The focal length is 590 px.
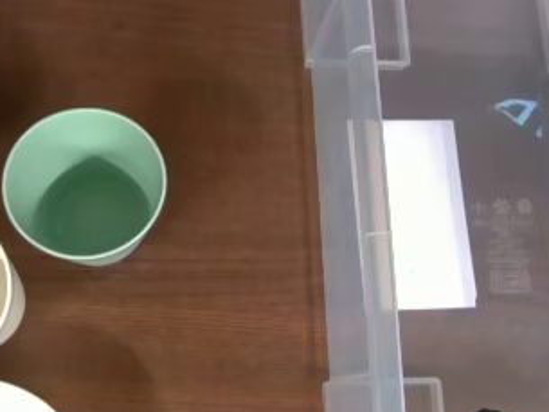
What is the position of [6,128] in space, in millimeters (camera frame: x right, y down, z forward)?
(-171, -50, 356)

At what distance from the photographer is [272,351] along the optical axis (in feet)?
1.165

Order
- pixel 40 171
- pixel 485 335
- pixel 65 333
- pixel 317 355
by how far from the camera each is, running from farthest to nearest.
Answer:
pixel 485 335 > pixel 317 355 > pixel 65 333 > pixel 40 171

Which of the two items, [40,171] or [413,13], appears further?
[413,13]

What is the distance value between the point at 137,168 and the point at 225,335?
0.114 m

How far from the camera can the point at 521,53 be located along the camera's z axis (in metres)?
0.440

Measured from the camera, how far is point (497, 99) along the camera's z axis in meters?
0.426

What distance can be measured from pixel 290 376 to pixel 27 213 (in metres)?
0.181

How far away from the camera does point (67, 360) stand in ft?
1.077

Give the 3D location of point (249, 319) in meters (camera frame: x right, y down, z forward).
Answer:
(-0.016, 0.070, 0.357)

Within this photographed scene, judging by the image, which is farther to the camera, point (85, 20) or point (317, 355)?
point (85, 20)

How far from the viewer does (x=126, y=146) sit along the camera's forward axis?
1.010 ft

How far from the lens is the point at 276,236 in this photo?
1.228ft

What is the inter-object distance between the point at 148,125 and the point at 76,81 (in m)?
0.056

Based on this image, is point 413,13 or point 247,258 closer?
point 247,258

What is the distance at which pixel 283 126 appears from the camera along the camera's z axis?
39.5 cm

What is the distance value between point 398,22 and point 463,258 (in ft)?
0.552

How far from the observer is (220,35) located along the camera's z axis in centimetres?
40.3

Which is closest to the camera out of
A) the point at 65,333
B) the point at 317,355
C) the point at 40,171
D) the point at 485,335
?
the point at 40,171

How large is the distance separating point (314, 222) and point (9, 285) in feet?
0.643

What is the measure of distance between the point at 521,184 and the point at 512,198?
1.2 cm

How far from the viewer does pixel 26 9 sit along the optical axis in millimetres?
380

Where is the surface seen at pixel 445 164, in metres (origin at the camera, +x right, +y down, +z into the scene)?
(0.110, -0.026, 0.405)
